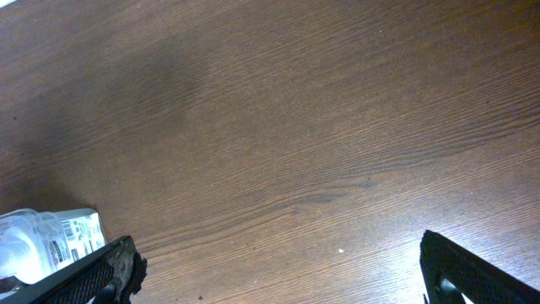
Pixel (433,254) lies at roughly 8.0cm from the camera.
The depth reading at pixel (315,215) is 32.7cm.
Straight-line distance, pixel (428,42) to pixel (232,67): 24.0cm.
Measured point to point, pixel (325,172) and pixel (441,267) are 25.4cm apart.
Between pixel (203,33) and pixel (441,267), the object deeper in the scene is pixel (203,33).
